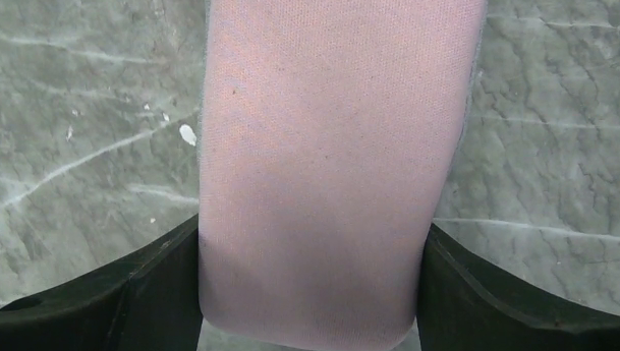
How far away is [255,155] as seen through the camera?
112 millimetres

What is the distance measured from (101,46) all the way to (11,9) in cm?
3.5

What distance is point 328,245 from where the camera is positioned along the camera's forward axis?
116mm

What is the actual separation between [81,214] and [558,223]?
0.185m

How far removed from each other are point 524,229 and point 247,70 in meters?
0.121

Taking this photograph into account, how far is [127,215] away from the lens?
0.582 ft

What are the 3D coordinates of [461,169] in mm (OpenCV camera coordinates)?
(56, -2, 161)

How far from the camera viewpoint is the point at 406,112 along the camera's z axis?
10.7 centimetres

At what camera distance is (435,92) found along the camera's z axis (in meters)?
0.105

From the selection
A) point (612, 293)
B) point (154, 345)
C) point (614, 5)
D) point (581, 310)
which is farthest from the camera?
point (612, 293)

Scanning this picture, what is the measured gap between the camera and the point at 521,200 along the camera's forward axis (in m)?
0.161

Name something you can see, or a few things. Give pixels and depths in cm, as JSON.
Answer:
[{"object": "umbrella", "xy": [337, 71], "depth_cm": 10.5}]

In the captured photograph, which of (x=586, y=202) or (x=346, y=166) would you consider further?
(x=586, y=202)

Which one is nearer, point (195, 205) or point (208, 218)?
point (208, 218)

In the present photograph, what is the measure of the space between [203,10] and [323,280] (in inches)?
4.06

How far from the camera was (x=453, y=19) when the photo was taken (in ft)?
0.333

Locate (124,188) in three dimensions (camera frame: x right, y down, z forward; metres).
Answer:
(-0.072, 0.005, 0.175)

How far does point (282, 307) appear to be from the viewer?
122mm
